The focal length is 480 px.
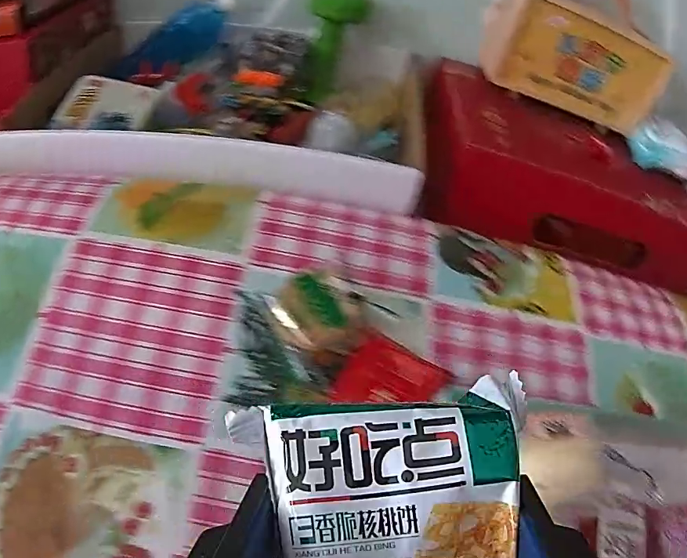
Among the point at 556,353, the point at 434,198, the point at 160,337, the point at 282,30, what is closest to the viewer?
the point at 160,337

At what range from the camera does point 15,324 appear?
260 millimetres

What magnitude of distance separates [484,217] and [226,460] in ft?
1.07

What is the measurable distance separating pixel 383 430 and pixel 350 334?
179mm

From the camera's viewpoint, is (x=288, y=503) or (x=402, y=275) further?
(x=402, y=275)

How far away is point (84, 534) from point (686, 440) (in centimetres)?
39.4

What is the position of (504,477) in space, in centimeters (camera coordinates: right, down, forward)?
(3.6, 4.4, 9.7)

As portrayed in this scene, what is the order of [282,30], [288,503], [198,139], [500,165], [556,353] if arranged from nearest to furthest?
[288,503] → [556,353] → [198,139] → [500,165] → [282,30]

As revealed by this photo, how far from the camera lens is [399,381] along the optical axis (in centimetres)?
27.3

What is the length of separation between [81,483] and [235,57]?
20.25 inches

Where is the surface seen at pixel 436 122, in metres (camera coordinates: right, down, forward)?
(0.102, -0.182, 0.527)

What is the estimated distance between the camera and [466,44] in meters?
0.58

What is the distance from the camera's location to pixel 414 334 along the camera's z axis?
1.011ft

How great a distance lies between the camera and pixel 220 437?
0.24m

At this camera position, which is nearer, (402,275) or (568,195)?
(402,275)

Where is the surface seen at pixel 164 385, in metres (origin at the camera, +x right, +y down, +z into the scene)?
(-0.103, 0.058, 0.258)

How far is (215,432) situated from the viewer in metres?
0.24

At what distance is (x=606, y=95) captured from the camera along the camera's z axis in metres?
0.50

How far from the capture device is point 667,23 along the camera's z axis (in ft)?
1.61

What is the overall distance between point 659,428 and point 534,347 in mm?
109

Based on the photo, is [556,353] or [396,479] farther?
[556,353]

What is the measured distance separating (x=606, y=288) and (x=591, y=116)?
27.8cm

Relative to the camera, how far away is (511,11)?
0.47 m
